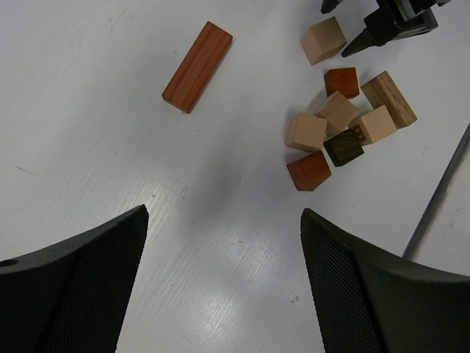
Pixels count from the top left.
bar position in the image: 197,66
